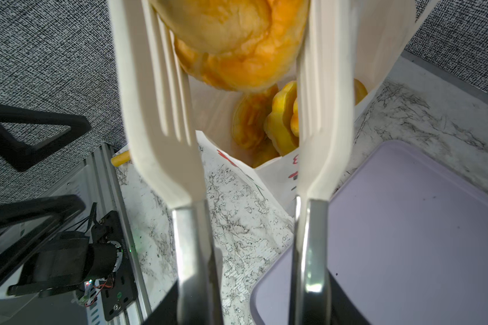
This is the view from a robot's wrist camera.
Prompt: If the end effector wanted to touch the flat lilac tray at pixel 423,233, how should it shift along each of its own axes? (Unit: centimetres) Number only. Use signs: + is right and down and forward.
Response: [+25.0, +15.5, +14.9]

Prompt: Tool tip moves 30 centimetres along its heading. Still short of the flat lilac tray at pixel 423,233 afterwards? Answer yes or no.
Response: no

